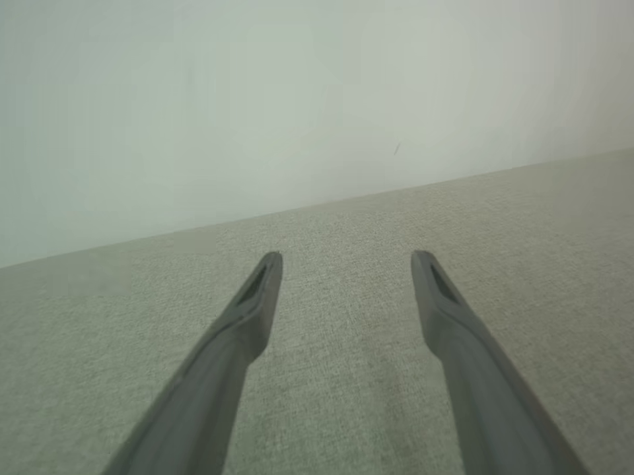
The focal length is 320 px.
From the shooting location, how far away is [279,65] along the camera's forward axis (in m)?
0.42

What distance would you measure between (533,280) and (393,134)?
0.36 metres

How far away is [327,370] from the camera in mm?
155

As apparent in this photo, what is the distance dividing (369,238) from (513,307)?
11.6cm

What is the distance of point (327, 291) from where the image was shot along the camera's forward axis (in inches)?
8.13

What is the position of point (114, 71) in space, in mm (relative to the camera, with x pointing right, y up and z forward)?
(-238, 196, 397)

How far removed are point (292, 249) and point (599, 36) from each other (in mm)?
622

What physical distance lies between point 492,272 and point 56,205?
0.53 m

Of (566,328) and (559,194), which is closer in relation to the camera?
(566,328)

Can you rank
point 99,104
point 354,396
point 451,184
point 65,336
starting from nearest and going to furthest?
point 354,396, point 65,336, point 451,184, point 99,104

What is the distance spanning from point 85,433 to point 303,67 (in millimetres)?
430

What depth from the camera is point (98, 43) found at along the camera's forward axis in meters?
0.38

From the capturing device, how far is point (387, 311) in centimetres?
18.3

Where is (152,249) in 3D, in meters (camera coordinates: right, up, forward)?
(-0.146, -0.011, 0.296)

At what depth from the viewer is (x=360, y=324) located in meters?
0.18

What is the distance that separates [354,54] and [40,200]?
1.510 feet

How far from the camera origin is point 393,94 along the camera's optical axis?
1.530ft

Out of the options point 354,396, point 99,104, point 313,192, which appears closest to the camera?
point 354,396

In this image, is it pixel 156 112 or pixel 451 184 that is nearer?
pixel 451 184

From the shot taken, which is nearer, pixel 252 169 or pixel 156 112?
pixel 156 112

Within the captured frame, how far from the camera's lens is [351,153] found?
1.626 ft

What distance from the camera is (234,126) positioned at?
44.8 cm

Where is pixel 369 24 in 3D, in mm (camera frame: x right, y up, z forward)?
(68, 276, 420)
